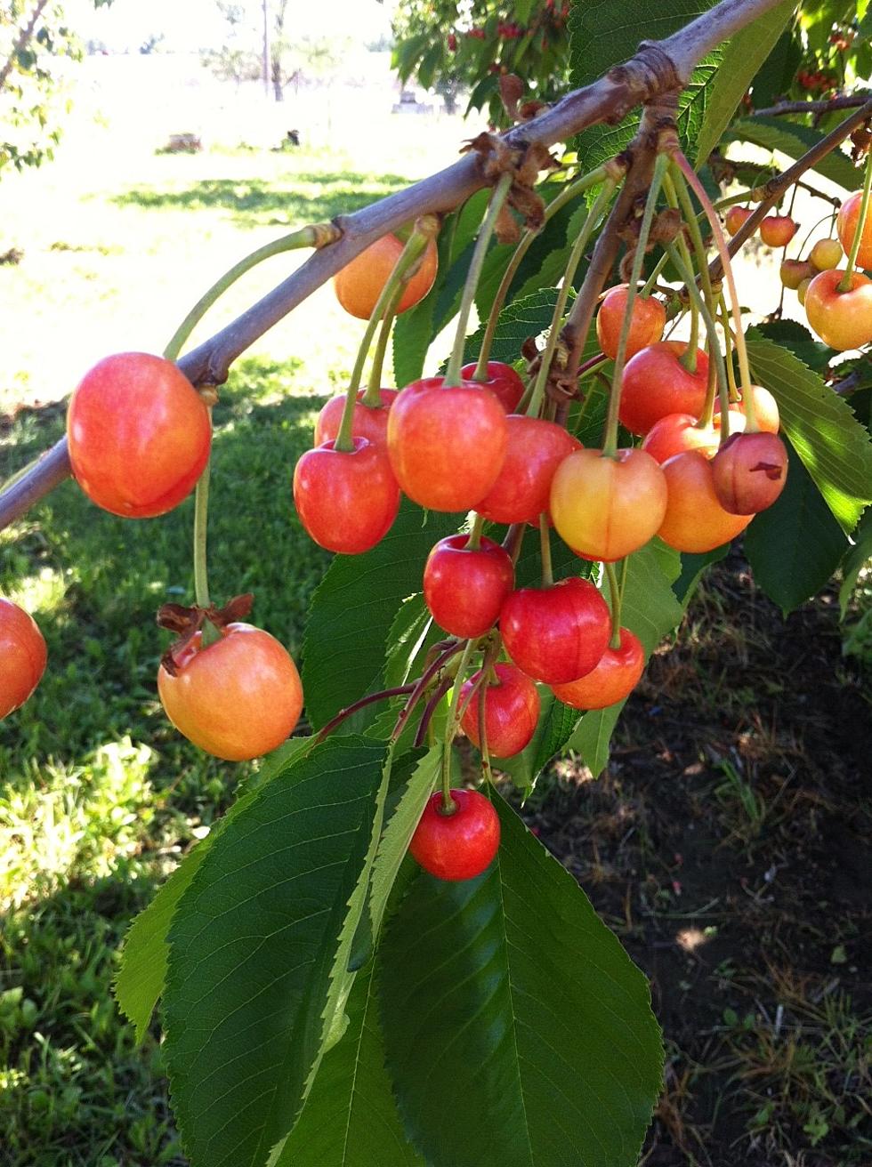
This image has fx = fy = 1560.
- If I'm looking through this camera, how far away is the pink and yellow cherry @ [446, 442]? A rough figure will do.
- 9 inches
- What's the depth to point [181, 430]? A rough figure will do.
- 9 inches
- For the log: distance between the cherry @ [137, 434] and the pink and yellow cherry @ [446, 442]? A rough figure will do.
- 2 inches
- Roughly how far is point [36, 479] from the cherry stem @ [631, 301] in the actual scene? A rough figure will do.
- 4 inches
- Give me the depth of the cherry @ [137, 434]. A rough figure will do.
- 9 inches
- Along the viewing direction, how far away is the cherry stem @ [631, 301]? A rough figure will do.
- 10 inches
